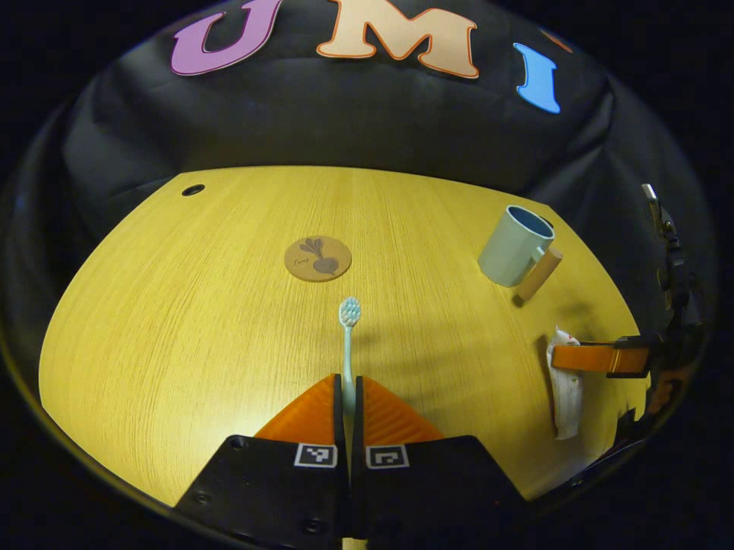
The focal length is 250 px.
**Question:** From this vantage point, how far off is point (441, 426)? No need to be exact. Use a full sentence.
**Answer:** The z-distance from the camera to point (441, 426) is 16 centimeters.

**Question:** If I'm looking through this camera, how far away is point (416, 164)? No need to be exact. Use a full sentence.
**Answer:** The image puts point (416, 164) at a depth of 53 centimeters.

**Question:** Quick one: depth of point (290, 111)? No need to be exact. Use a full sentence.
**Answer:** Relative to the camera, point (290, 111) sits at a depth of 39 centimeters.

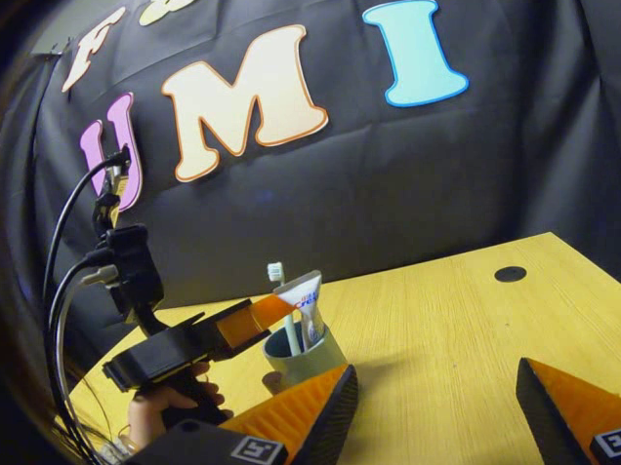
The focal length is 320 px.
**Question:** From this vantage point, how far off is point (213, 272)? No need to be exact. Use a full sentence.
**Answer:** The z-distance from the camera to point (213, 272) is 75 centimeters.

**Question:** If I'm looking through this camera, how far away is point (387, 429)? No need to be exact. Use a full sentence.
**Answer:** The image puts point (387, 429) at a depth of 25 centimeters.

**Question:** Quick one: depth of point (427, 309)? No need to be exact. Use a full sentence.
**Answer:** Relative to the camera, point (427, 309) sits at a depth of 44 centimeters.

